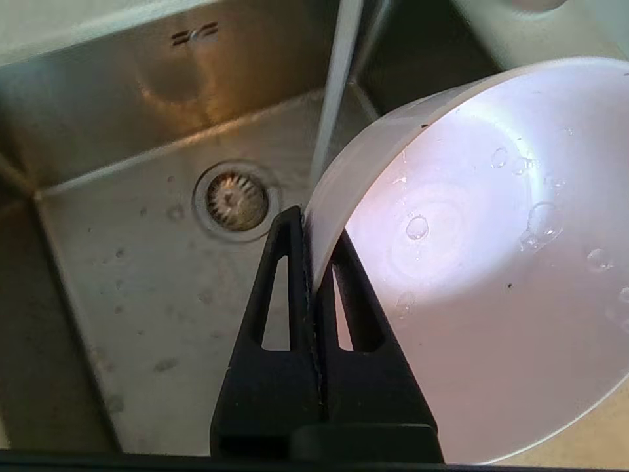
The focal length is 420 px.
Please work out how wide the round drain at <235, 192> is.
Answer: From the image, the width of the round drain at <235, 192> is estimated at 0.112 m.
